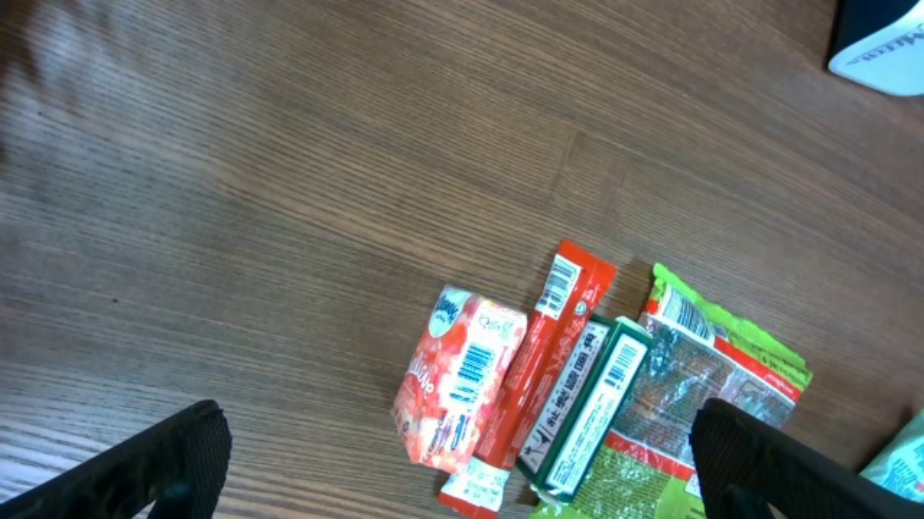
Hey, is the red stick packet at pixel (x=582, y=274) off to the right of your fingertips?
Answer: yes
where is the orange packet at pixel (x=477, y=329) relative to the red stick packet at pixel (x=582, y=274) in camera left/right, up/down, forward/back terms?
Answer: left: 5.9 cm, down: 2.1 cm and back: 6.2 cm
